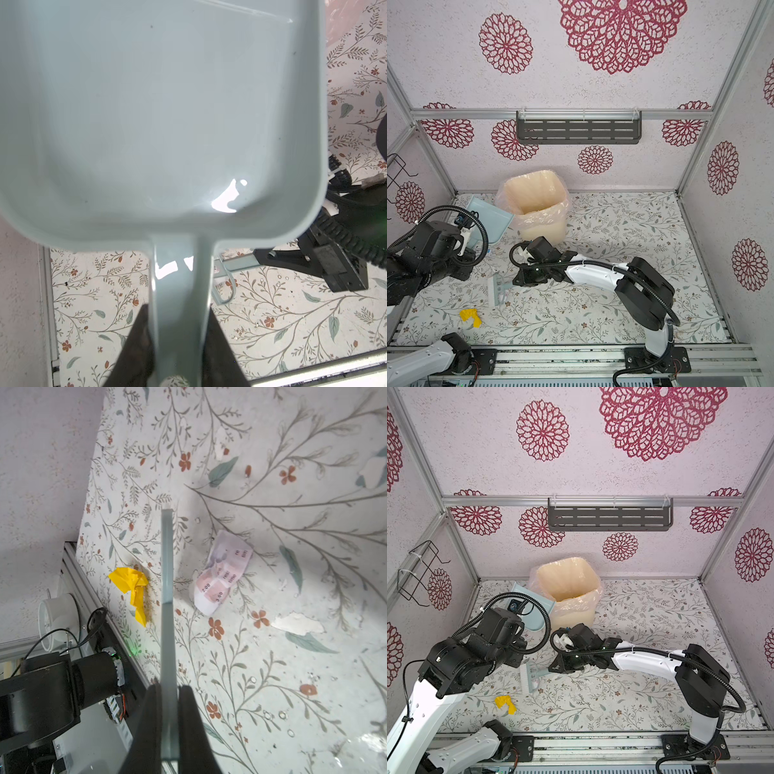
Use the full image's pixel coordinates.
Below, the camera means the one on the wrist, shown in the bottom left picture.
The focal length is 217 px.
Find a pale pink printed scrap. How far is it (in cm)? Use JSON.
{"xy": [223, 574], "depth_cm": 18.9}
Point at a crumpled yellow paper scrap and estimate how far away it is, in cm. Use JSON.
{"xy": [131, 586], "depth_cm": 28.8}
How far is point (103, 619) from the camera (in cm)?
36.2
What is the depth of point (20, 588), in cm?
51.8
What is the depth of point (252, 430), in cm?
17.5
